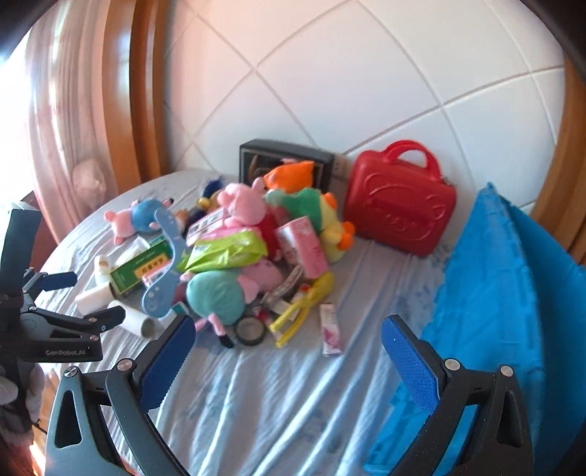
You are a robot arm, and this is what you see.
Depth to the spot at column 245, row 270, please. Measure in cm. Somewhere near 40.0 cm.
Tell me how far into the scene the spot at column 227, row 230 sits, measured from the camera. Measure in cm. I'd estimate 43.9 cm.
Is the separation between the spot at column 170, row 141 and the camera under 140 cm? yep
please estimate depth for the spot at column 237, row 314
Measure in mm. The spot at column 237, row 314 sits about 376 mm away.
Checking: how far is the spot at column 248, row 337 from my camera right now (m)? That's 0.372 m.
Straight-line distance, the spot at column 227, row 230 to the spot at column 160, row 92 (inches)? Estimated: 30.5 in.
